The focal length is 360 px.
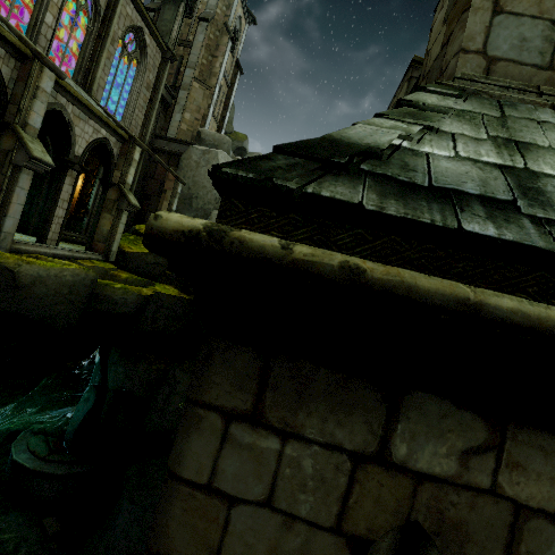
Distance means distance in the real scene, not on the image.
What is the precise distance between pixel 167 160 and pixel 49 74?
14738mm

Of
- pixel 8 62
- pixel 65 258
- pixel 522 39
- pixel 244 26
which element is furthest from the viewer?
pixel 244 26

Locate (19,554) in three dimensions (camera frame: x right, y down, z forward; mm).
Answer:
(-9004, 9569, 13255)

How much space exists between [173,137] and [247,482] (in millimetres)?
26342

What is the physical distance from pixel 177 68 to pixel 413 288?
2976 centimetres

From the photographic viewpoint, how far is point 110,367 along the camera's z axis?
15.5m

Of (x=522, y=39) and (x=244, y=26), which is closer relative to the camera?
(x=522, y=39)

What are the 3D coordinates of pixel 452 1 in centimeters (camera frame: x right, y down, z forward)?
(176, -279, 349)

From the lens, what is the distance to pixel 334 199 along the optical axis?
1577mm

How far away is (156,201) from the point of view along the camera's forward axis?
24.7 m

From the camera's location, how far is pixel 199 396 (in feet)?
5.26

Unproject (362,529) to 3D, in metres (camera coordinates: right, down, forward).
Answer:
(0.34, 1.00, 1.55)

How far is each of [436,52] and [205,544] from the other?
4.53 metres

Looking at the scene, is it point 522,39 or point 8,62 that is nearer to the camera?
point 522,39

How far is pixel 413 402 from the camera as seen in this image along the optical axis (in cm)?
155

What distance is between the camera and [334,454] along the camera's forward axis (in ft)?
5.13

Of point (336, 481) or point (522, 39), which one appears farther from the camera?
point (522, 39)

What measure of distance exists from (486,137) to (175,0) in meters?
27.0

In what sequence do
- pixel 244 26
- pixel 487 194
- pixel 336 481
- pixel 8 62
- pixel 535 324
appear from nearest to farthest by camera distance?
pixel 535 324 < pixel 336 481 < pixel 487 194 < pixel 8 62 < pixel 244 26

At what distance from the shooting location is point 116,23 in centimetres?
1639

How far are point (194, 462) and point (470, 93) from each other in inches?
116

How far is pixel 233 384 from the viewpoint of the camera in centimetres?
159

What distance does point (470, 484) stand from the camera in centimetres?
154
